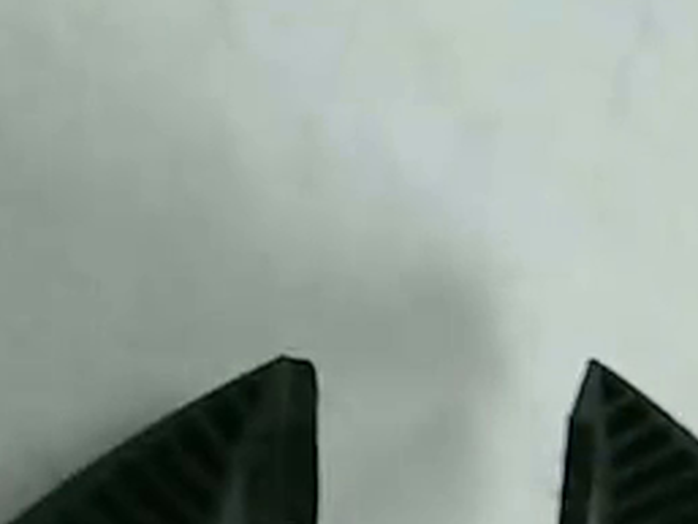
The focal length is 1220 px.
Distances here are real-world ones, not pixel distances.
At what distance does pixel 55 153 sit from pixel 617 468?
6.8cm

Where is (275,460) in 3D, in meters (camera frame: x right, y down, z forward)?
(-0.007, 0.019, 0.119)

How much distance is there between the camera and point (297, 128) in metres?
0.137

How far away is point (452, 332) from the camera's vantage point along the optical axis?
13.8cm

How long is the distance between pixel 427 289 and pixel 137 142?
3.6cm

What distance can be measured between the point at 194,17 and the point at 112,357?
0.126 ft

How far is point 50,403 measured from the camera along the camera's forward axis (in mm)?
135

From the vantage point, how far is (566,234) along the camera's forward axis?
13.9 centimetres

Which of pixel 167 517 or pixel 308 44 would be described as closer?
pixel 167 517

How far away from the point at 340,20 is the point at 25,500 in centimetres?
6.3

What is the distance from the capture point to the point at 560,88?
0.456 ft

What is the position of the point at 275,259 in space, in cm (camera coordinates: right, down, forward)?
(-0.8, 0.0, 13.7)

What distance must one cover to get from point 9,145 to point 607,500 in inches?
2.89

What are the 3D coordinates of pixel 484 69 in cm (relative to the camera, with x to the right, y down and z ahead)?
(1.5, -2.2, 13.8)

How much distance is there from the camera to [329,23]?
137mm

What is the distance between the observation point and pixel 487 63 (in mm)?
138

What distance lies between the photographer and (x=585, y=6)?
139 millimetres

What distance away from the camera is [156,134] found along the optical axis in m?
0.135

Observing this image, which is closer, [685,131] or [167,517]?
[167,517]

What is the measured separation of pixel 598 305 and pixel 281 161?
0.131 ft
